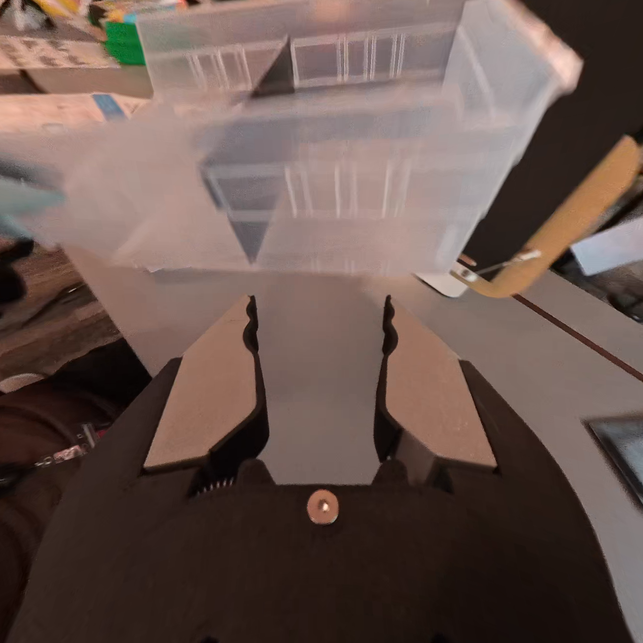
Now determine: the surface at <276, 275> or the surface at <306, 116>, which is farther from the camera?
The surface at <276, 275>.

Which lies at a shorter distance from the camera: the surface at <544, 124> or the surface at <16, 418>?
The surface at <16, 418>.

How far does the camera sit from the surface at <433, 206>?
133 millimeters.

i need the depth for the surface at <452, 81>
218 millimeters.

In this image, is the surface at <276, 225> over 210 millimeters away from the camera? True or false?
False.

